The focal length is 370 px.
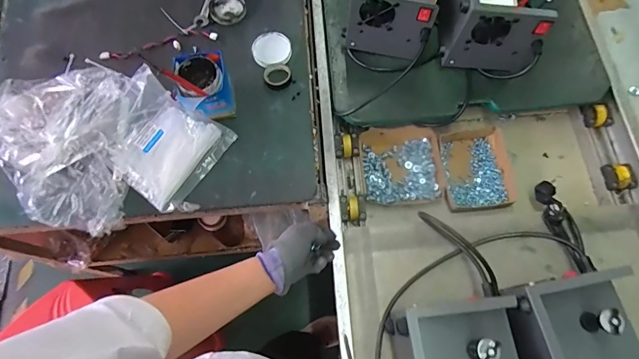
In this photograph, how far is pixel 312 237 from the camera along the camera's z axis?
548 mm

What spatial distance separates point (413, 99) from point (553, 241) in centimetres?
39.2

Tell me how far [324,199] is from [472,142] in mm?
366

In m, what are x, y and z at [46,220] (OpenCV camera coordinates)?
(-0.496, 0.075, 0.691)

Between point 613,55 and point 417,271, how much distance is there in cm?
66.7

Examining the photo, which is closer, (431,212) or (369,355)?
(369,355)

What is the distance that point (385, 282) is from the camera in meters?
0.67

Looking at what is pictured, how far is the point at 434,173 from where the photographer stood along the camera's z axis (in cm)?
80.0

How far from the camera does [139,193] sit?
742mm

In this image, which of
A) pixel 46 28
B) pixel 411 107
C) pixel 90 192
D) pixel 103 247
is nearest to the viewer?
pixel 90 192

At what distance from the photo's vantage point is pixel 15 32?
35.06 inches

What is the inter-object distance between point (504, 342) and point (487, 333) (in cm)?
2.5

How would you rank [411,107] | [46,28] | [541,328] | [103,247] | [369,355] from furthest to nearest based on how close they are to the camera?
1. [103,247]
2. [46,28]
3. [411,107]
4. [369,355]
5. [541,328]

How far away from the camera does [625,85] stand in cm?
78.1

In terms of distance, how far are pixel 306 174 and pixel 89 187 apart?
0.42 m

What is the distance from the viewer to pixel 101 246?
1.08m

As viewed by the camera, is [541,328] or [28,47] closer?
[541,328]

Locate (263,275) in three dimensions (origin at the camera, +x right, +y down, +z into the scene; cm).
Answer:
(-7.4, 12.8, 49.8)

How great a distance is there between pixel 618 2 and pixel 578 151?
38.2 centimetres

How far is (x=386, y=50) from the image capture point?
2.663 feet

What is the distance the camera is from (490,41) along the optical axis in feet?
2.36

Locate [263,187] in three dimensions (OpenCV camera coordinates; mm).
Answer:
(-111, 16, 745)

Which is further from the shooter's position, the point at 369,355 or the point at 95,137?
the point at 95,137
